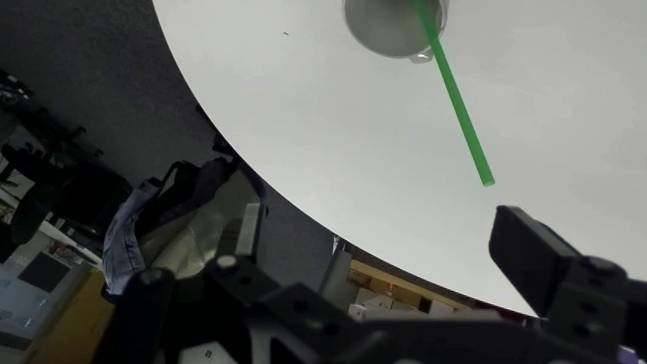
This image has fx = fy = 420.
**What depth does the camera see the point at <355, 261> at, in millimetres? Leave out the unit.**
2253

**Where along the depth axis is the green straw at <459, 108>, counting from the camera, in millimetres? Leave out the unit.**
313

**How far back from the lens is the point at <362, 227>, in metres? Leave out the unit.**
0.96

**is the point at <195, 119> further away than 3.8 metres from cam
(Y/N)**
N

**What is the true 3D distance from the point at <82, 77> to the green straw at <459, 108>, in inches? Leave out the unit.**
122

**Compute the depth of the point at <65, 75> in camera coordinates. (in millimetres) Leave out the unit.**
2827

